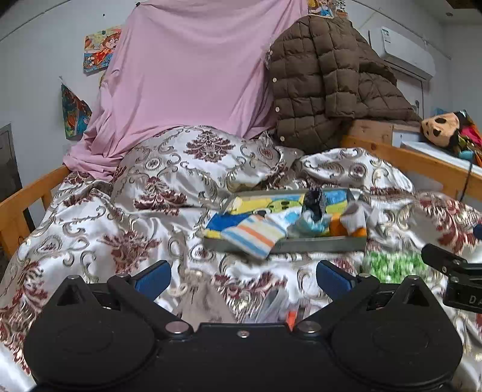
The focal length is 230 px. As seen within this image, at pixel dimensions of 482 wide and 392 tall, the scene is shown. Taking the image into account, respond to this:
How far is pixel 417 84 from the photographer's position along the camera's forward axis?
140.4cm

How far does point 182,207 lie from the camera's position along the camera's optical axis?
0.63 metres

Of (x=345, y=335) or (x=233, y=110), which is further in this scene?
(x=233, y=110)

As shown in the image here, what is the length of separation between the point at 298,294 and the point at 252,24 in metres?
1.35

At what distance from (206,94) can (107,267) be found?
0.97 m

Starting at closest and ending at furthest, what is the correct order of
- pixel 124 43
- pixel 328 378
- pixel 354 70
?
pixel 328 378 → pixel 354 70 → pixel 124 43

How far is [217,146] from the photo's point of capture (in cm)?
77.1

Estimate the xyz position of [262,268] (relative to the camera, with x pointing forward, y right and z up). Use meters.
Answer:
(0.447, 0.038, -0.121)

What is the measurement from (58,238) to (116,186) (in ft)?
1.15

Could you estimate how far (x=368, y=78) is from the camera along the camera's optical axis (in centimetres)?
73.1

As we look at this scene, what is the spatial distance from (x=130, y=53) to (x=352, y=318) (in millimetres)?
1316

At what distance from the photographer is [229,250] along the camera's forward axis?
0.49 metres

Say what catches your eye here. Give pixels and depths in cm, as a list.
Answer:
- gray tray [316, 244]: 43.0 cm

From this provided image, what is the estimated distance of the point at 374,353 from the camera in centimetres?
4.4

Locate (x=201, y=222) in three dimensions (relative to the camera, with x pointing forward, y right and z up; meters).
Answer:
(0.615, -0.118, -0.039)

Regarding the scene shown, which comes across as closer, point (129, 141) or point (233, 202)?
point (233, 202)

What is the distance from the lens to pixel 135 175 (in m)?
0.66

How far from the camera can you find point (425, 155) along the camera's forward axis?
1.523ft
